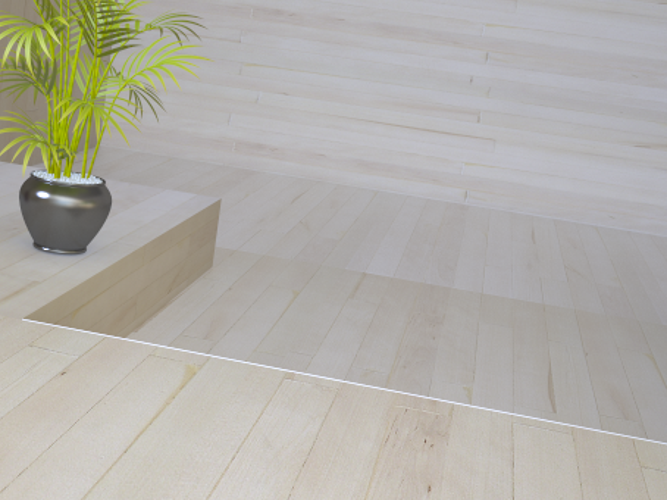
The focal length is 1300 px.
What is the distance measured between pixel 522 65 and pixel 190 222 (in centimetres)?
350

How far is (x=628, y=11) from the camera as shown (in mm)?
7294

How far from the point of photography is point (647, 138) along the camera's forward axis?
740 cm

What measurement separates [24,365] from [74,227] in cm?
98

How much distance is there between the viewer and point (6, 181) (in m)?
4.56

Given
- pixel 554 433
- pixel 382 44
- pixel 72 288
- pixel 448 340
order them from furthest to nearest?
pixel 382 44
pixel 448 340
pixel 72 288
pixel 554 433

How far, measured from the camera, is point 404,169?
760 cm

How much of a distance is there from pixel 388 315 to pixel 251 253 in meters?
0.89

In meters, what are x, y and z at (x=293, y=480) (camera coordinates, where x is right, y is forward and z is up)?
(-0.07, 2.20, -0.38)

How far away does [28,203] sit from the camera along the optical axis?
11.4ft

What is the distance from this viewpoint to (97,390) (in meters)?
2.48

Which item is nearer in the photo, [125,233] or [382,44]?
[125,233]

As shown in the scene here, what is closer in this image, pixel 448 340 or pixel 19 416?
pixel 19 416

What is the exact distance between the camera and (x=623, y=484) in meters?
2.45

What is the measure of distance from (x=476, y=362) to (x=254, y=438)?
1902mm

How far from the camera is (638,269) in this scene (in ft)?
20.6

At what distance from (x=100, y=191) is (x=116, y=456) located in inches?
58.1

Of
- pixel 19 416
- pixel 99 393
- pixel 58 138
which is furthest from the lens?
pixel 58 138

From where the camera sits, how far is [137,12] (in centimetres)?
765

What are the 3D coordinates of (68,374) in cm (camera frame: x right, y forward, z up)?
(-52, 255, -24)

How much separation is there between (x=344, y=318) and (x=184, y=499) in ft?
8.02

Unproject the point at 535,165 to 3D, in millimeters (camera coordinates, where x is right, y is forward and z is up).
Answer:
(1140, 7503, 485)

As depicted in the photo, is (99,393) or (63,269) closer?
(99,393)
